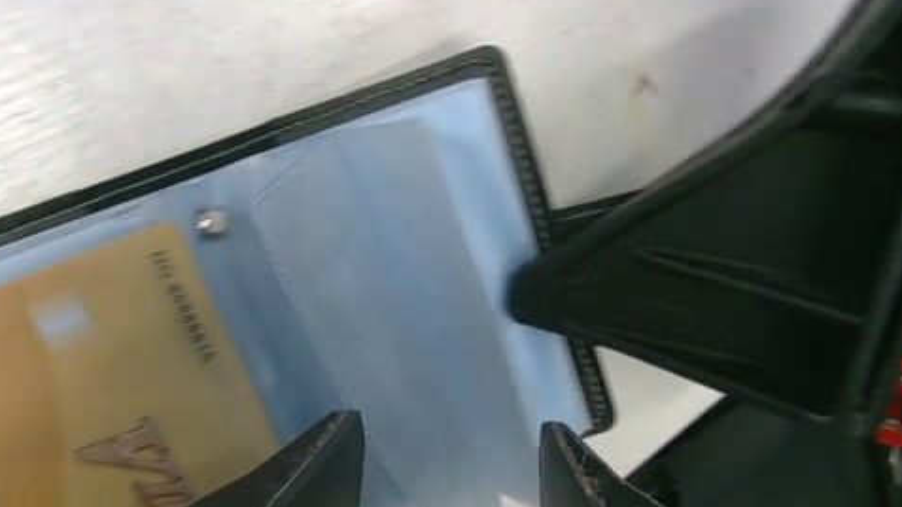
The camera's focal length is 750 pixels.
left or right of the jaws: the tan credit card Left.
Give me the range from the camera to the tan credit card. 14.9 centimetres.
